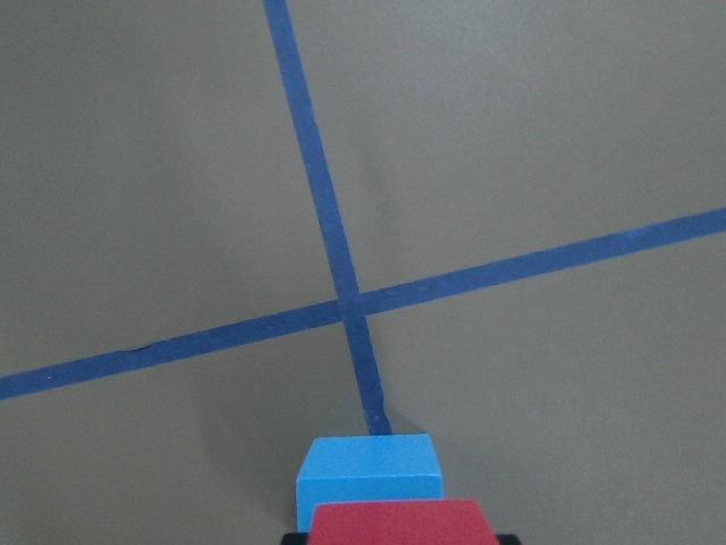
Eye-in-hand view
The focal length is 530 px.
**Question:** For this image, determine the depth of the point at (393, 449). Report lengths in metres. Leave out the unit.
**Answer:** 0.206

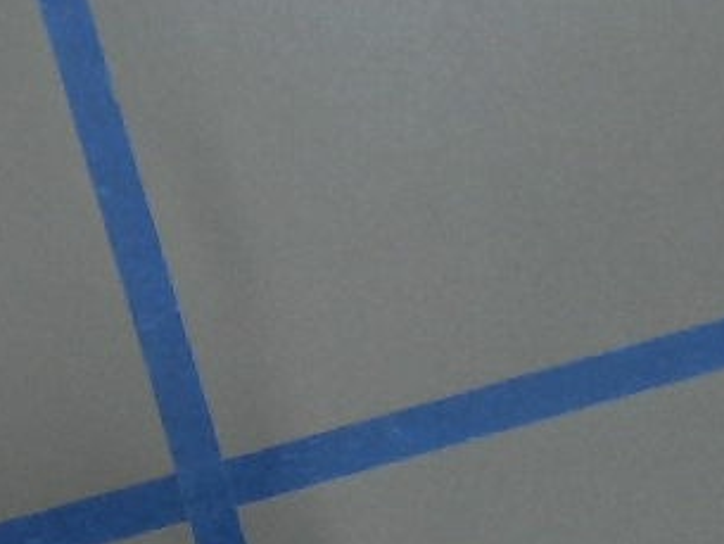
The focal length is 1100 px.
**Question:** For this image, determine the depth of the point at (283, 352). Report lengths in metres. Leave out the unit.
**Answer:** 0.227

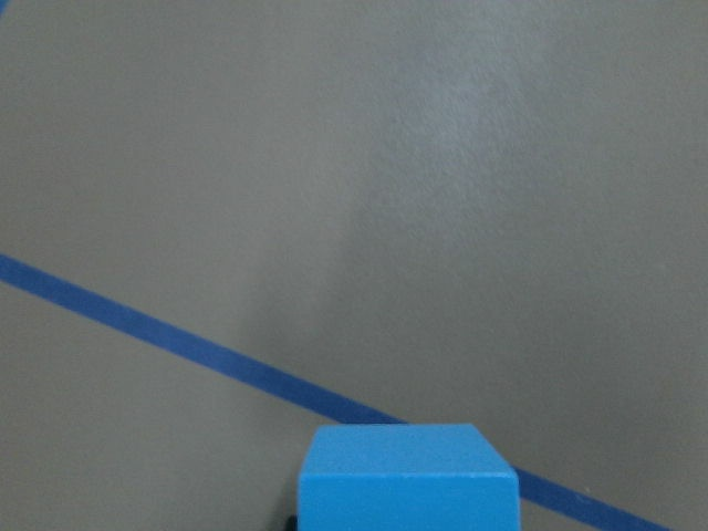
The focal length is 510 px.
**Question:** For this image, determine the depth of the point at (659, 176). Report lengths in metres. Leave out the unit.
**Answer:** 0.220

